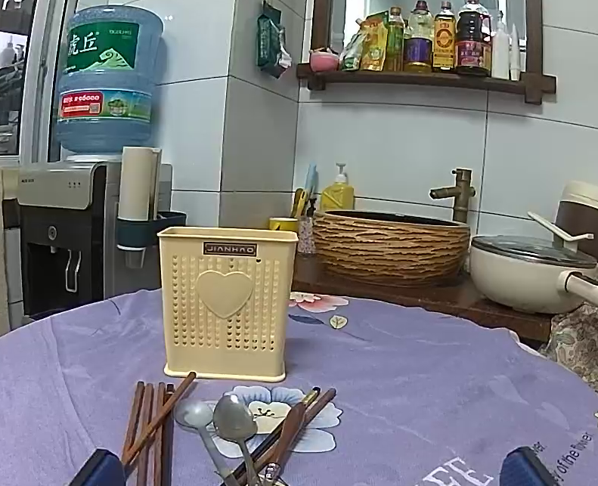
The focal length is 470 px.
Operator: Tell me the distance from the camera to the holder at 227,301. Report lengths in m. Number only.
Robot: 0.468
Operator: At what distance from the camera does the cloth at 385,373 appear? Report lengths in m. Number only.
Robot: 0.513
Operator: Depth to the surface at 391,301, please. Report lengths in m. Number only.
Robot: 0.928
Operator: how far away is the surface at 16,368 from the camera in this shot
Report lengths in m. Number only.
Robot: 0.450
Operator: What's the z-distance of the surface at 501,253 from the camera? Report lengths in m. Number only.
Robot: 0.839
